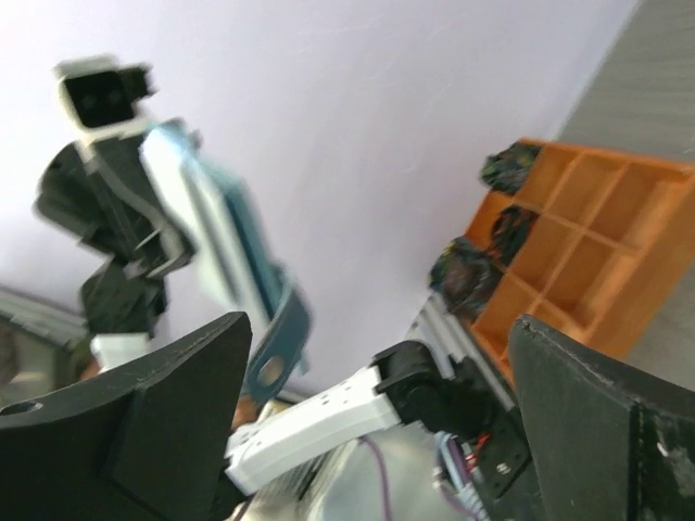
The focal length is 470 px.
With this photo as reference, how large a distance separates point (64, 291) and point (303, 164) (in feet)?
1.420

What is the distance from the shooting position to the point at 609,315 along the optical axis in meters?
0.397

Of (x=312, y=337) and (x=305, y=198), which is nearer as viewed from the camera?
(x=305, y=198)

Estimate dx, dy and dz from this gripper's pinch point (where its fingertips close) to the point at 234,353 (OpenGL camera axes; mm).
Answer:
(-41, -7, 12)

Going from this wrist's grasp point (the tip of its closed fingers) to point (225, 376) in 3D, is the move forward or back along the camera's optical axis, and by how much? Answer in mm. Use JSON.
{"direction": "back", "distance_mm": 19}

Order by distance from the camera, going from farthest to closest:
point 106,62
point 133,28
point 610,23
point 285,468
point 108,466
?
point 610,23
point 133,28
point 285,468
point 106,62
point 108,466

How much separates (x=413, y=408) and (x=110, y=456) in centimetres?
45.2

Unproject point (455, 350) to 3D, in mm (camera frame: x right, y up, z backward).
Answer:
(163, -135, -695)

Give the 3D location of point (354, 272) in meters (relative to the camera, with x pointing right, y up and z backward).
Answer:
(0.014, -0.022, -0.821)

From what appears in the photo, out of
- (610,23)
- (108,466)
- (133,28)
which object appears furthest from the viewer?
(610,23)

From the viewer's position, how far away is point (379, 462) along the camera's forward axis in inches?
29.90

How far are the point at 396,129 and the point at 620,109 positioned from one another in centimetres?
31.9

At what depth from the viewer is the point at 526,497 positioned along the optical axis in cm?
44.8

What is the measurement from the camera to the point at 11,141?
698 mm

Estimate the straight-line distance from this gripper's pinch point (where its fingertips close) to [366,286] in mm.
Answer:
683

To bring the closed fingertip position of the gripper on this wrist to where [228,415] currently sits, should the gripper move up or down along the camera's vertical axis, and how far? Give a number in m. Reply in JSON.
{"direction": "down", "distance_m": 0.023}

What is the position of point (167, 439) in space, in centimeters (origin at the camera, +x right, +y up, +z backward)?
(-3.6, -3.6, -9.7)

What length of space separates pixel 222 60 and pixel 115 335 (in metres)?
0.434

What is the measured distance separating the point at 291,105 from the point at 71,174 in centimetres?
38.3

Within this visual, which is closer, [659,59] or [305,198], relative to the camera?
[659,59]

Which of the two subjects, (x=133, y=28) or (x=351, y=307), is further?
(x=351, y=307)

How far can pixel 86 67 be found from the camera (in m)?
0.337

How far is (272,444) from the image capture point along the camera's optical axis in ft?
1.692

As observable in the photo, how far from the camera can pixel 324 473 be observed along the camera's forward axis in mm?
950

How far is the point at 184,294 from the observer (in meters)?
0.798

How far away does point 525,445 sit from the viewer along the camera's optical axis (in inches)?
18.61

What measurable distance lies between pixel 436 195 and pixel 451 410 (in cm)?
39.4
